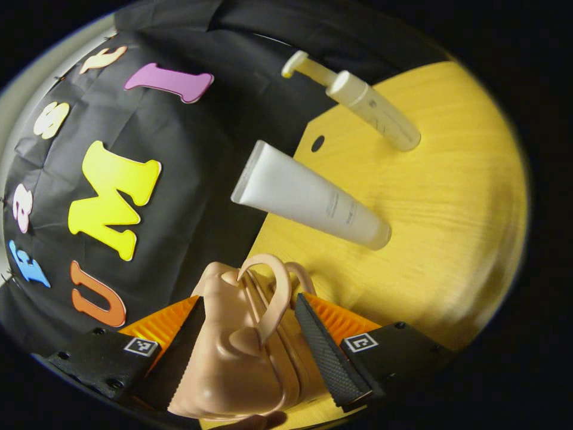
<question>What depth would a depth sensor at the camera report for pixel column 235, row 203?</question>
<answer>Estimated at 52.7 cm.</answer>
<question>Distance between the pump bottle near column 357, row 98 and the tube near column 310, row 197 please</question>
<answer>Estimated: 13.4 cm.</answer>
<question>Which object lies further away from the lens, pixel column 149, row 134 or the tube near column 310, row 197?</question>
<answer>Pixel column 149, row 134.</answer>
<question>Which is further off, the pump bottle near column 357, row 98 or pixel column 336, row 138?</question>
<answer>Pixel column 336, row 138, by depth.</answer>
<question>how far away is pixel column 98, row 164 from the camera in this shot</question>
<answer>I'd estimate 33.4 cm.</answer>
<question>How much further away from here is pixel column 333, row 97 than pixel column 162, row 315?</question>
<answer>Around 8.6 cm deeper.</answer>
<question>Let me check the distance from pixel column 221, row 78 to pixel column 98, row 164.</question>
<answer>Best guess: 49.4 cm.</answer>
<question>Let me know the depth of pixel column 221, row 78.</question>
<answer>Approximately 44.2 cm.</answer>
